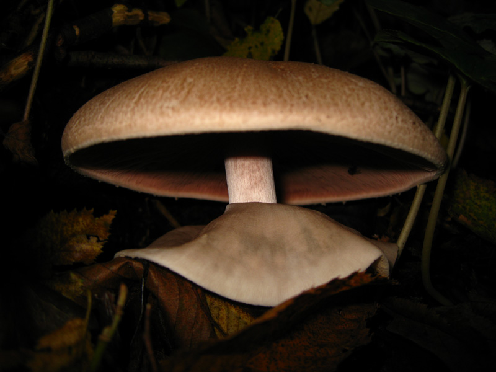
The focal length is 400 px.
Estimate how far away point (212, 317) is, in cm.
11.1
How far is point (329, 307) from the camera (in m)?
0.109
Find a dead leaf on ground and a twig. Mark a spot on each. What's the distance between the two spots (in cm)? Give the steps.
Dead leaf on ground: pixel (71, 237), depth ≈ 11.2 cm
Twig: pixel (423, 187), depth ≈ 12.9 cm
Offset across the image ≈ 10.7 cm
Depth offset = 12.9 − 11.2 = 1.7 cm
Straight-line distance = √(offset across the image² + depth offset²) = √(10.7² + 1.7²) = 10.8 cm
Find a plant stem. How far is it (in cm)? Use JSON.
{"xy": [439, 198], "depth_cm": 12.9}
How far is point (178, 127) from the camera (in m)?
0.081
